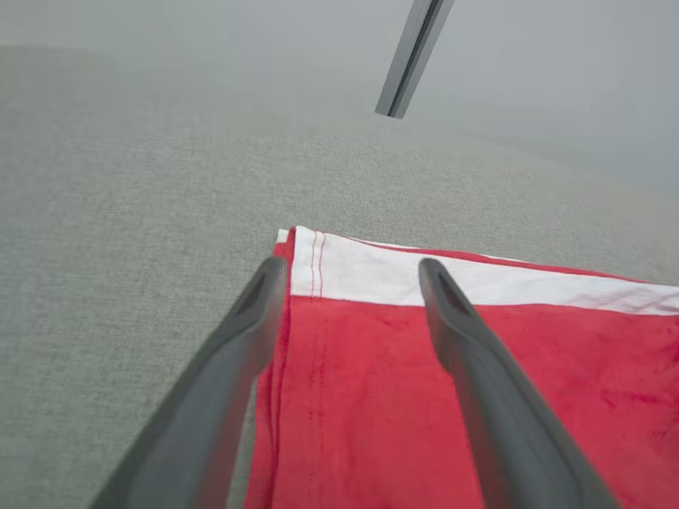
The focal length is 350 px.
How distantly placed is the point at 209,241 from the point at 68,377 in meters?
0.090

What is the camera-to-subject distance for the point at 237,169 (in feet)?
0.840

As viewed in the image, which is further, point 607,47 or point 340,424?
point 607,47

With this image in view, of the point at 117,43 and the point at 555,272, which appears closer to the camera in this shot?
the point at 555,272

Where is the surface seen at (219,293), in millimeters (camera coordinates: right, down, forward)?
(-62, 20, 186)

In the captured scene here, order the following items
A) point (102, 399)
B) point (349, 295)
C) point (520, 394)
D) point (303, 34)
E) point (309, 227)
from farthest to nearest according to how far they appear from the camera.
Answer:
point (303, 34), point (309, 227), point (349, 295), point (102, 399), point (520, 394)

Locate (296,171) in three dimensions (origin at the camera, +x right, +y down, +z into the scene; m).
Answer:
(-0.033, -0.065, 0.270)

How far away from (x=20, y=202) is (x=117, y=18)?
0.554m

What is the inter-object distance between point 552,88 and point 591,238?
509 mm

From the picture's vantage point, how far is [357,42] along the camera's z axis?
600 millimetres

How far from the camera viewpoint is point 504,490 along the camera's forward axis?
5.4 cm

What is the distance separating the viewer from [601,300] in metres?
0.223

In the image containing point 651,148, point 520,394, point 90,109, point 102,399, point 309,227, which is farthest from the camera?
point 651,148

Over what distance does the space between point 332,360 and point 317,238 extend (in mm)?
71

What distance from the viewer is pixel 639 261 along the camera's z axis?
1.006ft

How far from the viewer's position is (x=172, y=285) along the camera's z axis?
184 mm

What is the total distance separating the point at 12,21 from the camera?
566 millimetres

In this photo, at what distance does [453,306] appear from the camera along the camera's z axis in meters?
0.083

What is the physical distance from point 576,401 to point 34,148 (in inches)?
14.34

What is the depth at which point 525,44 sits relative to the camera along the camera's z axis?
0.599 metres

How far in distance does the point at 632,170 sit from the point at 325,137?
87.3 centimetres

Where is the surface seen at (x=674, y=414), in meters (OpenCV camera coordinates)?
(0.202, 0.098, 0.191)

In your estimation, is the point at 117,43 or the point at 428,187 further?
the point at 117,43
